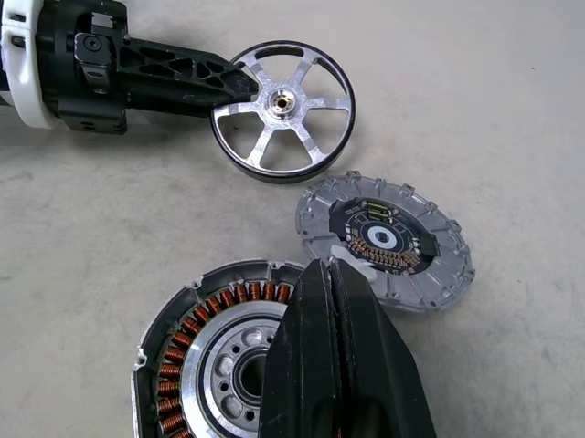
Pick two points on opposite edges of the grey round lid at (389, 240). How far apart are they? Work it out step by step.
Actual size ≈ 8.2 cm
Edge pixels: (309, 187), (466, 291)
Size in the image = √((466 − 309)² + (291 − 187)²) = 188 px
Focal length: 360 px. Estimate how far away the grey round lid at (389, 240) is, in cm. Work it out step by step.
Depth = focal length × actual size / size in the image = 360 × 8.2 / 188 = 15.7 cm
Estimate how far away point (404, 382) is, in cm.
6.3
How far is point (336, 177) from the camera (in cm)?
18.6
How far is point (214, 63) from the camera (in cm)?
18.3
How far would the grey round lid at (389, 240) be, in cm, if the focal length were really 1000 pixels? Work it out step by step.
Depth = focal length × actual size / size in the image = 1000 × 8.2 / 188 = 43.6 cm
